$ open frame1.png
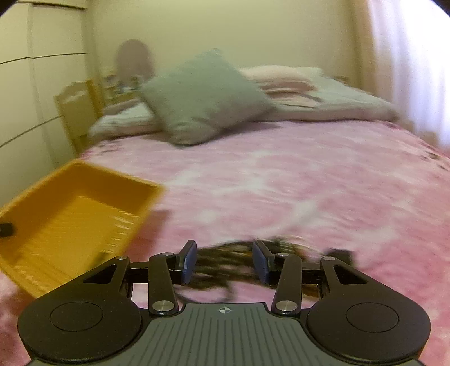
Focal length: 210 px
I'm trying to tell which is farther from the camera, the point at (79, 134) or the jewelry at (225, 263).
The point at (79, 134).
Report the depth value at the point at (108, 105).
Around 1.86 m.
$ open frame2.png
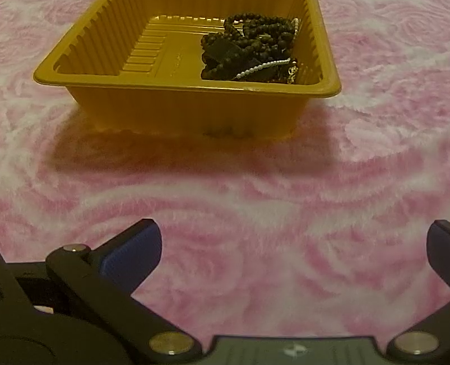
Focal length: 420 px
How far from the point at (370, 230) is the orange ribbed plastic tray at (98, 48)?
Around 0.27 m.
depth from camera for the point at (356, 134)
Around 0.31 m.
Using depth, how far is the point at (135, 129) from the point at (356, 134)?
Around 0.17 m.
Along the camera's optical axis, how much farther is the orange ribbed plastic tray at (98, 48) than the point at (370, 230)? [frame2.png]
Around 0.10 m.
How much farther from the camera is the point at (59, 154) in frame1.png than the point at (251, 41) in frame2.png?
1.07 m.
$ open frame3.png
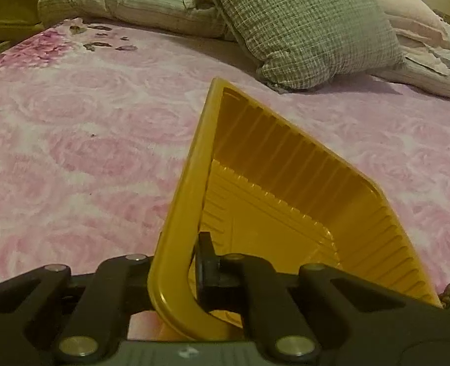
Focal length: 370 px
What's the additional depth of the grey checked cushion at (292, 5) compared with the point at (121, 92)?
Around 0.13 m.
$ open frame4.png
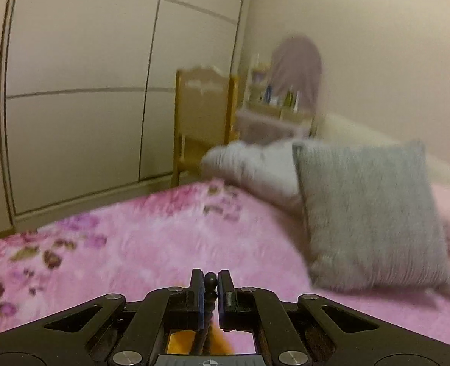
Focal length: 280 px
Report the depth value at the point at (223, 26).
Around 2.03 m.
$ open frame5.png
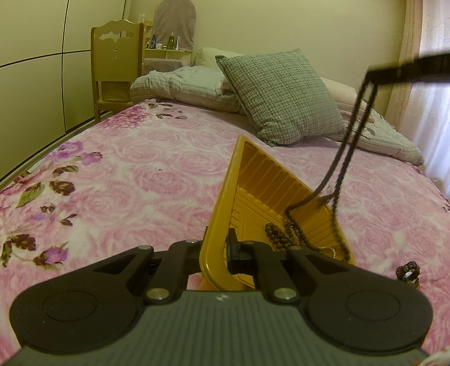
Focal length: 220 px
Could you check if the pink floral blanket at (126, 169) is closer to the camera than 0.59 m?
Yes.
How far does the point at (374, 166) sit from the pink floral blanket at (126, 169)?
Around 0.88 m.
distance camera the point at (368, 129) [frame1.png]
Around 0.66 m.
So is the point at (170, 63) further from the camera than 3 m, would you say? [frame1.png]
No.
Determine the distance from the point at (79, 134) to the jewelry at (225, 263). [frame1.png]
Around 1.55 m.
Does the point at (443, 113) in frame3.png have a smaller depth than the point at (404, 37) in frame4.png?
Yes.
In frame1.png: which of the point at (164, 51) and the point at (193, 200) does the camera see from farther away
The point at (164, 51).
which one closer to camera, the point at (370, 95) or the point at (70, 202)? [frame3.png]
The point at (70, 202).
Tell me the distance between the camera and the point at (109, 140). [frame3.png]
Around 0.42 m.
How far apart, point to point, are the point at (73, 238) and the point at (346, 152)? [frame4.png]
Around 0.72 m.
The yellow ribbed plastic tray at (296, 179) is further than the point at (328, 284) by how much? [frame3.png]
Around 0.27 m.
